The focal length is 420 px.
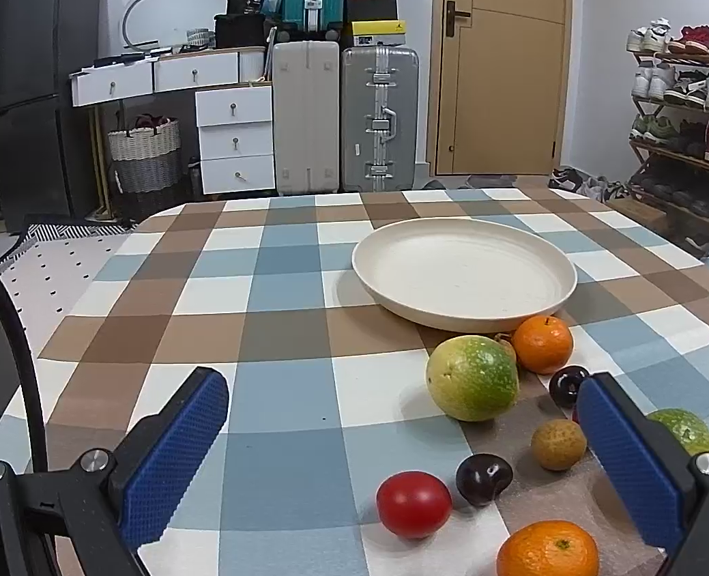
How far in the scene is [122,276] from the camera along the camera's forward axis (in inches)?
15.17

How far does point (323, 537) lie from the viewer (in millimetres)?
167

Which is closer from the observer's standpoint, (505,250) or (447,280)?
(447,280)

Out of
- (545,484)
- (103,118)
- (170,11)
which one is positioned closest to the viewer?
(545,484)

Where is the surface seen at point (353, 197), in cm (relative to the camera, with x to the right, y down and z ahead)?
(-0.3, -13.0, 59.9)

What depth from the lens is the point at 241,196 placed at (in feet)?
6.215

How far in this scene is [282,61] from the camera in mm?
1583

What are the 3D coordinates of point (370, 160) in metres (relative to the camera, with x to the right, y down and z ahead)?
(0.065, -0.571, 1.828)

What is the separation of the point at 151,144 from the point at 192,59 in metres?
0.409

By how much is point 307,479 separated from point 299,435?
0.032m

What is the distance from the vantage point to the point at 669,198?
4.419 ft

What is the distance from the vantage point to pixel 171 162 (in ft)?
5.742

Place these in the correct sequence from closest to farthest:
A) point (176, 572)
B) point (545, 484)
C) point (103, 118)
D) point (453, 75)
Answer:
point (176, 572) → point (545, 484) → point (103, 118) → point (453, 75)

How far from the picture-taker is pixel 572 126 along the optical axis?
2308mm

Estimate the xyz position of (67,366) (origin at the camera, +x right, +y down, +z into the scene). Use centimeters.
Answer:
(-21.9, 6.4, 26.1)

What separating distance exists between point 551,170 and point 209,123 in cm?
212.6

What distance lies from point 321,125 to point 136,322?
1613 millimetres

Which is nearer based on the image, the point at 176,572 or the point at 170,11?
the point at 176,572

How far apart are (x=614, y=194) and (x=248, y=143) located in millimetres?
1768

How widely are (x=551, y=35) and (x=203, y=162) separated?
214.7 centimetres

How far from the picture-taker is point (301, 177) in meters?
1.859

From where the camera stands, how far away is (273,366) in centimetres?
27.7

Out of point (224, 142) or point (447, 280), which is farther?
point (224, 142)
